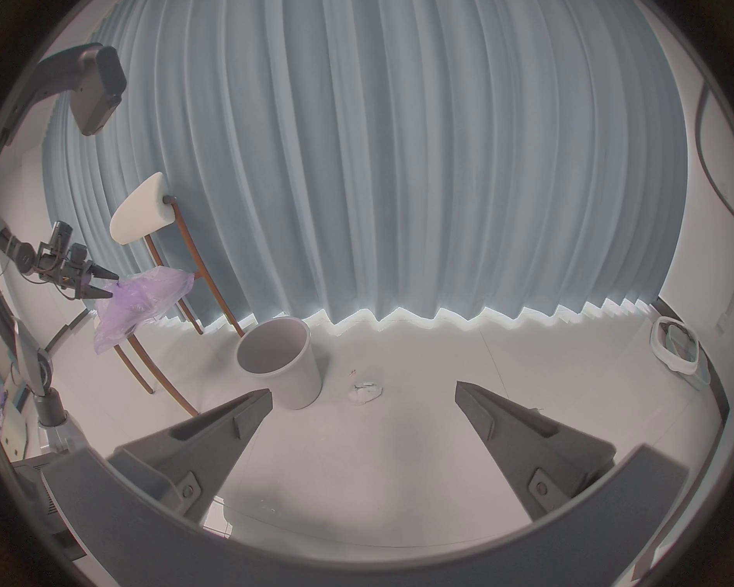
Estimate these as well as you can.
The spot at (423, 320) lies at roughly 0.863 meters from the camera.
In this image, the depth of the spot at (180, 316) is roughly 0.881 meters.
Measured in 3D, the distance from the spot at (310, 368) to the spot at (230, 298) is 0.549 meters.
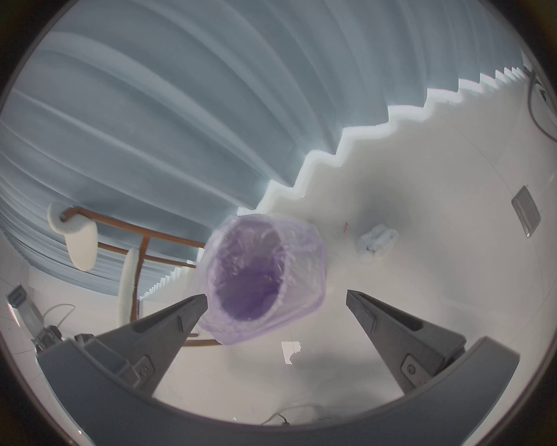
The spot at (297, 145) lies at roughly 0.517 meters from the camera.
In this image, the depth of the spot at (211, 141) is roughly 0.430 meters.
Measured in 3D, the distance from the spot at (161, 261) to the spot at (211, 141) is 0.739 meters.
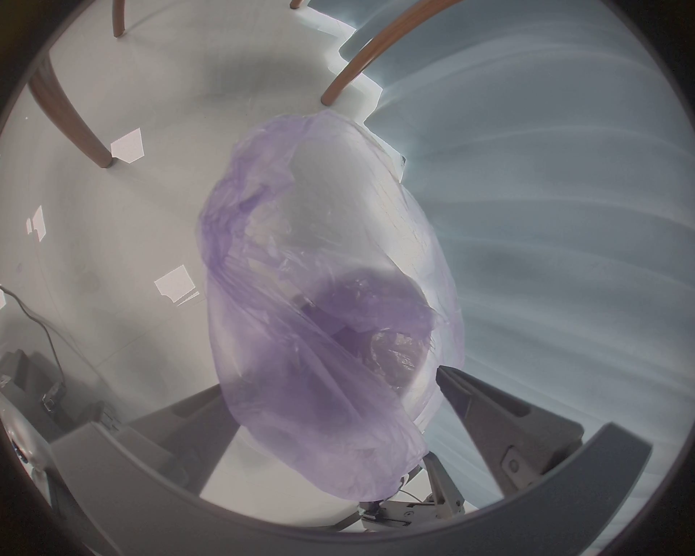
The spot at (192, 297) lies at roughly 0.250 meters from the camera.
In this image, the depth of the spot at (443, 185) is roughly 0.309 meters.
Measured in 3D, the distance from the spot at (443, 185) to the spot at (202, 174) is 0.419 meters.
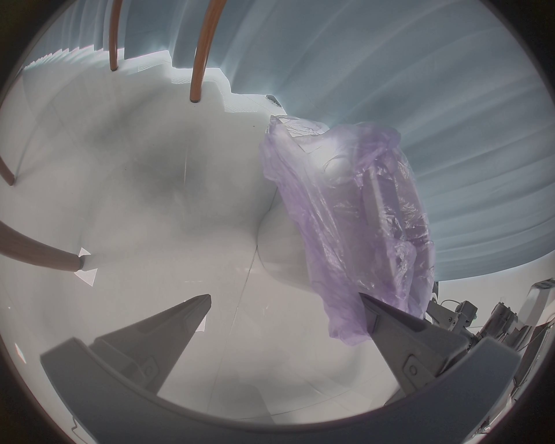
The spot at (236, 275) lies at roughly 0.248 meters from the camera.
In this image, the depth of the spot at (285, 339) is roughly 0.254 meters.
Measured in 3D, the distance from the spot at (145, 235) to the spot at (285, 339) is 0.318 meters.
